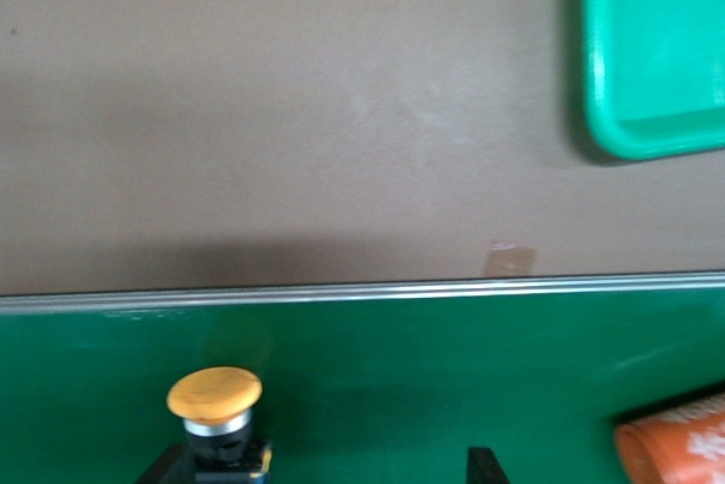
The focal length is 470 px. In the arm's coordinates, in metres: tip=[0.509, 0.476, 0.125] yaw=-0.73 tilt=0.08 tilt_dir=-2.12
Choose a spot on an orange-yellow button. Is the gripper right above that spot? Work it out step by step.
Orange-yellow button: pixel (211, 395)
Going straight down, the gripper lands at: (339, 387)
Offset right in the picture ≈ -0.055 m
Offset up in the picture ≈ 0.006 m
Picture right, in the arm's axes = (cos(yaw), sin(yaw)) = (cos(-0.73), sin(-0.73)) = (0.745, -0.667)
Picture up, in the arm's axes = (-sin(yaw), cos(yaw)) = (0.667, 0.745)
Move = offset right · picture right + offset up · picture up = -0.055 · (0.745, -0.667) + 0.006 · (0.667, 0.745) = (-0.037, 0.041) m
Goal = tip + move = (0.509, 0.476) + (-0.037, 0.041) = (0.472, 0.517) m
Distance to move = √((-0.037)² + 0.041²) = 0.055 m
Lined up (within 0.02 m)? 0.055 ≥ 0.02, so no
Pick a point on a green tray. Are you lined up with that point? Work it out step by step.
Green tray: pixel (665, 60)
Going straight down, the gripper lands at: (339, 387)
Offset right in the picture ≈ 0.185 m
Offset up in the picture ≈ 0.165 m
Picture right, in the arm's axes = (cos(yaw), sin(yaw)) = (cos(-0.73), sin(-0.73)) = (0.745, -0.667)
Picture up, in the arm's axes = (-sin(yaw), cos(yaw)) = (0.667, 0.745)
Move = offset right · picture right + offset up · picture up = 0.185 · (0.745, -0.667) + 0.165 · (0.667, 0.745) = (0.248, 0.000) m
Goal = tip + move = (0.509, 0.476) + (0.248, 0.000) = (0.757, 0.476) m
Distance to move = √(0.248² + 0.000²) = 0.248 m
Lined up (within 0.02 m)? 0.248 ≥ 0.02, so no
